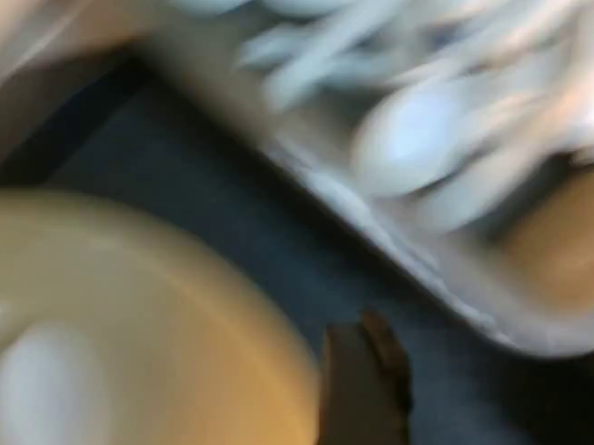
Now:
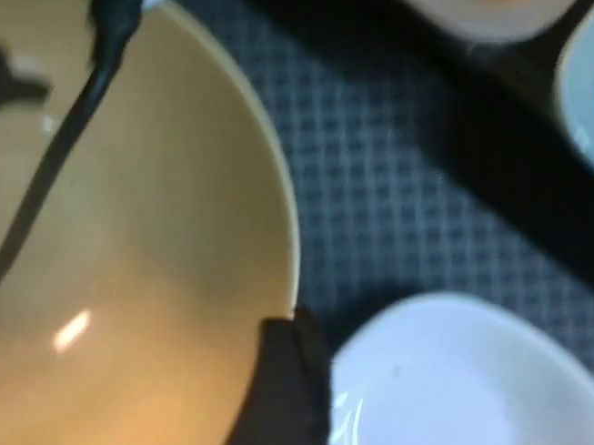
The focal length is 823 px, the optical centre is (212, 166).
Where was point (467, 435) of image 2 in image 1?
out of view
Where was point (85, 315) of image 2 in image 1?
out of view
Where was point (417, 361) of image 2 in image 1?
out of view
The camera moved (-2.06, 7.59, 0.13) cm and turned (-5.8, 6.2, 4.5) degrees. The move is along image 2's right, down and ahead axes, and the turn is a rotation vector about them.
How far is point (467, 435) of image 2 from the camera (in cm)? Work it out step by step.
Same point in image 1: out of view, so can't triangulate
Estimated depth ≈ 36.1 cm
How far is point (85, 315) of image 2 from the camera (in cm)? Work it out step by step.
Same point in image 1: out of view, so can't triangulate
Estimated depth ≈ 35.7 cm
